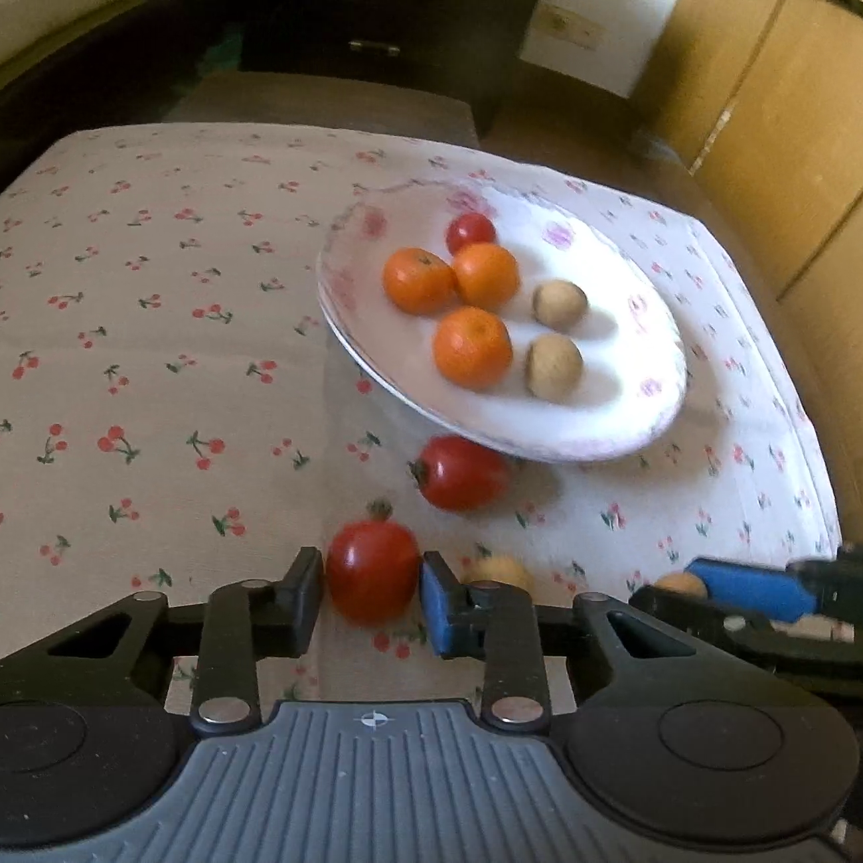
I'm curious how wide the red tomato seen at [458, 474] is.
roughly 34 millimetres
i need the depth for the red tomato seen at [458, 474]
roughly 172 millimetres
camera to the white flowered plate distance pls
roughly 213 millimetres
